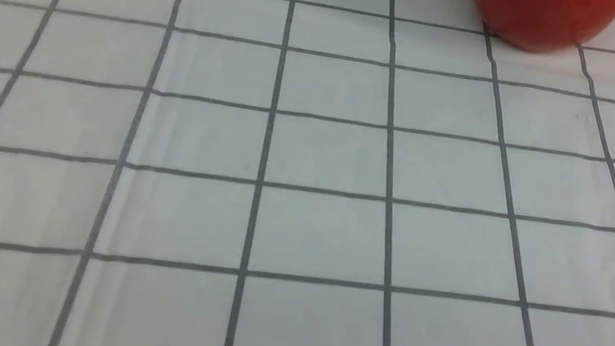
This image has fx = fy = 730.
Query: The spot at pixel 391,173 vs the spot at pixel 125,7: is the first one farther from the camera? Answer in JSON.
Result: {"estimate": false}
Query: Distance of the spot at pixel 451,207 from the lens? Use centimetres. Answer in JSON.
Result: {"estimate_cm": 25.3}
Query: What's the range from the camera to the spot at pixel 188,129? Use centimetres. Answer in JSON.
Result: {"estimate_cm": 26.0}
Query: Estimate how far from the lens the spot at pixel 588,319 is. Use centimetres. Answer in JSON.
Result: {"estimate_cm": 22.9}
